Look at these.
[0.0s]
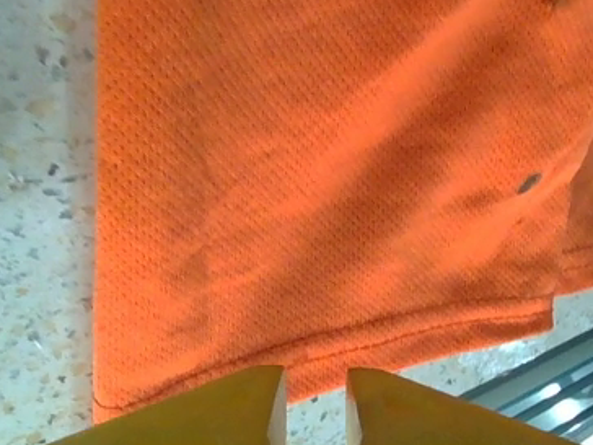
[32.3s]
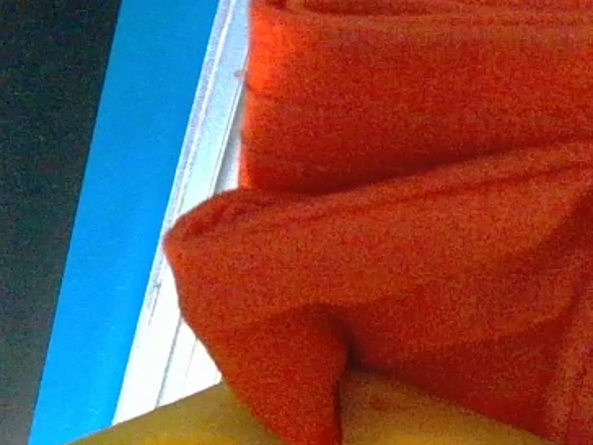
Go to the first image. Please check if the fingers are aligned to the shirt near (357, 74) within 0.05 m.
Yep.
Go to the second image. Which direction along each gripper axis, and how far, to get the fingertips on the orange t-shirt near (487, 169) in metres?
0.02 m to the right, 0.04 m up and 0.00 m back.
